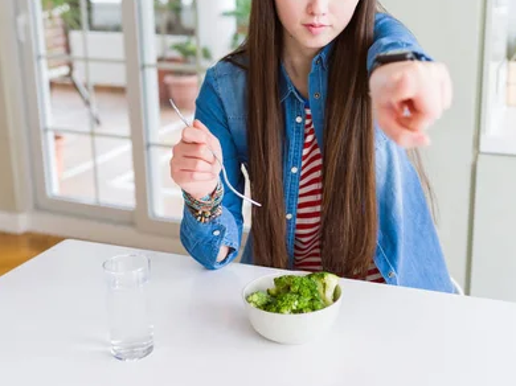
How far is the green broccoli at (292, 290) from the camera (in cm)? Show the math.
Edges: (245, 297), (339, 290)
Physical size ≈ 14.0 cm
Apparent size = √((339 − 245)² + (297 − 290)²) = 94 px
Focal length ≈ 740 px
Depth = focal length × physical size ÷ apparent size = 740 × 14.0 ÷ 94 = 110.2 cm
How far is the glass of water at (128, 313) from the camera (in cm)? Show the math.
Edges: (125, 253), (131, 360)
Physical size ≈ 15.6 cm
Apparent size = √((131 − 125)² + (360 − 253)²) = 107 px
Depth = focal length × physical size ÷ apparent size = 740 × 15.6 ÷ 107 = 107.9 cm
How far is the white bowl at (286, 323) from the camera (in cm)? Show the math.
Edges: (243, 299), (341, 299)
Physical size ≈ 14.0 cm
Apparent size = 341 − 243 = 98 px
Depth = focal length × physical size ÷ apparent size = 740 × 14.0 ÷ 98 = 105.7 cm
